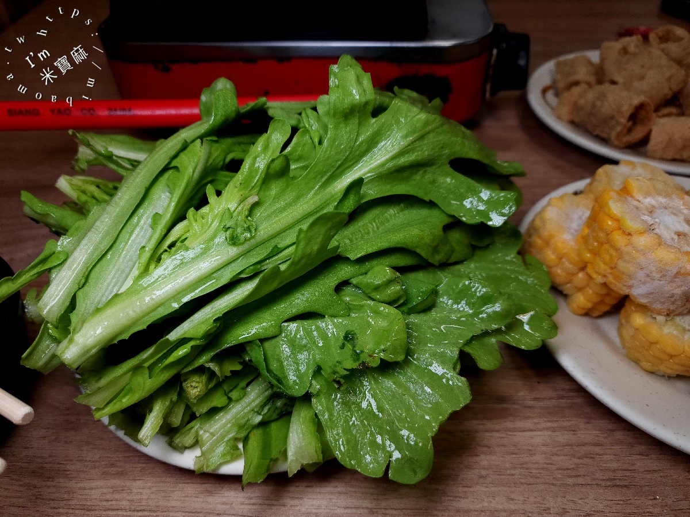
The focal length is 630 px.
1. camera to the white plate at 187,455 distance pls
I'd say 302 mm.
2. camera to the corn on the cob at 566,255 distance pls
I'd say 354 mm.
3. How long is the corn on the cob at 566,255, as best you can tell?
69 mm end to end.
